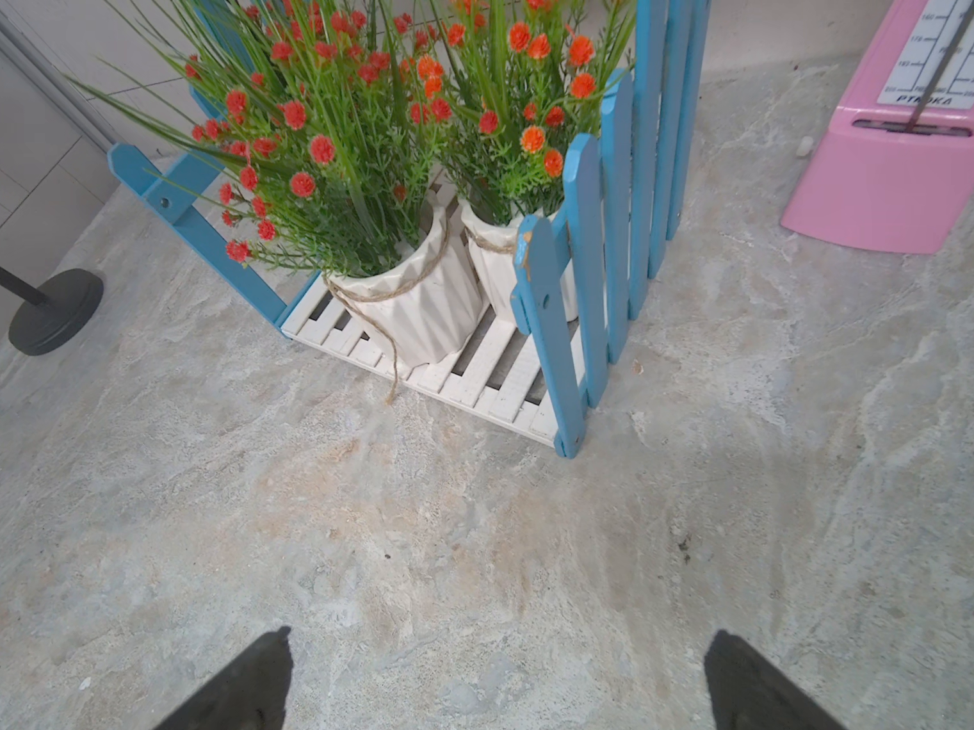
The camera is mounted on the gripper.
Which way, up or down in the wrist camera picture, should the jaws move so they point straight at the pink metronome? up
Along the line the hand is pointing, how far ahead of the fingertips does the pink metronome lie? ~9 in
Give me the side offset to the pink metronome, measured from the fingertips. right 9 in
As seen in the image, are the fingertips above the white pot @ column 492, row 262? no
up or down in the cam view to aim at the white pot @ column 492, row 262 up
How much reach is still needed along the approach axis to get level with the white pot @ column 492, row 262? ~8 in
